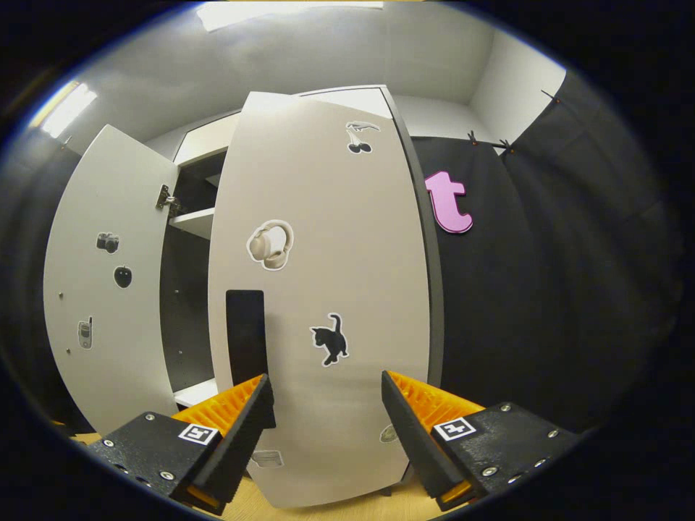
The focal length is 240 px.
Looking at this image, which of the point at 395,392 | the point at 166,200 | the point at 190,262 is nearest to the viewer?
the point at 395,392

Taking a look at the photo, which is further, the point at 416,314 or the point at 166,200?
the point at 166,200

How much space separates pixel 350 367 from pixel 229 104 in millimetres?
2472

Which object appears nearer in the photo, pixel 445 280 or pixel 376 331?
pixel 376 331

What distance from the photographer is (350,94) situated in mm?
385

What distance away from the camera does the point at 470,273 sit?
0.709 metres

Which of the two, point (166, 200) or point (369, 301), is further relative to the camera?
point (166, 200)

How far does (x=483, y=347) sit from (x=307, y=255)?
71.8 cm

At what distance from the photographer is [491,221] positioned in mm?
725

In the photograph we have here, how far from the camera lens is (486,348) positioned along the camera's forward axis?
0.632m

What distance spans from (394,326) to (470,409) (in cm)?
18.1

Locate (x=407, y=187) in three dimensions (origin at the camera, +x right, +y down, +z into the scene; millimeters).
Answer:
(85, -116, 303)

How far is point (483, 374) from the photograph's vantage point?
0.606m

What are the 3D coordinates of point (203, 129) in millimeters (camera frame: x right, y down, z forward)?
(-350, -385, 412)

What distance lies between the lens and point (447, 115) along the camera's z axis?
1345 millimetres

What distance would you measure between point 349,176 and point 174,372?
55.4 cm

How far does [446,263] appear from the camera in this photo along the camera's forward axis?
73.5cm

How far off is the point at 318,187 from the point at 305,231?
6.6 cm

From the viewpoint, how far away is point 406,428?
0.281 feet

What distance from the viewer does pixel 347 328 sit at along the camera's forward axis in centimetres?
25.0

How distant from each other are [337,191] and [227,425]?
0.913ft

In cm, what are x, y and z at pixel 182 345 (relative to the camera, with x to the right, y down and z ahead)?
(-37.0, 22.0, 39.5)

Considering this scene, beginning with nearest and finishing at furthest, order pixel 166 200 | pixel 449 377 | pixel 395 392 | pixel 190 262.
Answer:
pixel 395 392 < pixel 166 200 < pixel 190 262 < pixel 449 377
